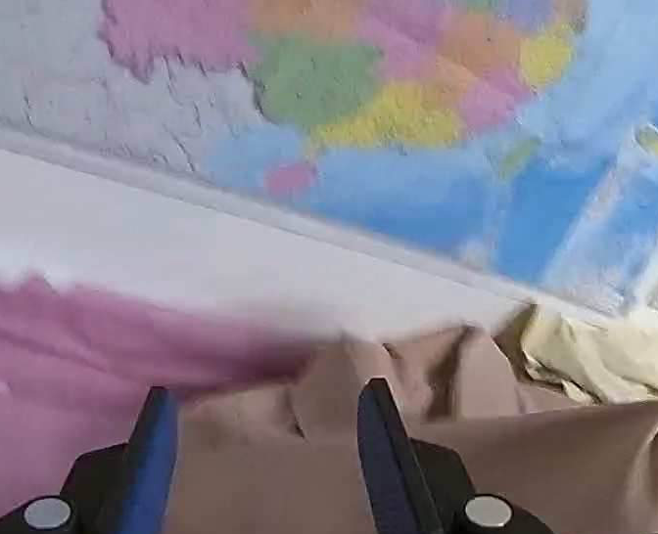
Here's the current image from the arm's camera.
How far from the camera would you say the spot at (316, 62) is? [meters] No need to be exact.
0.39 meters
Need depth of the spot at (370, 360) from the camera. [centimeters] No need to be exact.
48 centimeters
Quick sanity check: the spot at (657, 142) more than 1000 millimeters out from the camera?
no
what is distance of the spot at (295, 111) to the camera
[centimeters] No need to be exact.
40 centimeters
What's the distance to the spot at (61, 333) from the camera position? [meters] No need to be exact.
0.43 meters
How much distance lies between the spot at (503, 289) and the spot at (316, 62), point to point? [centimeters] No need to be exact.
28 centimeters
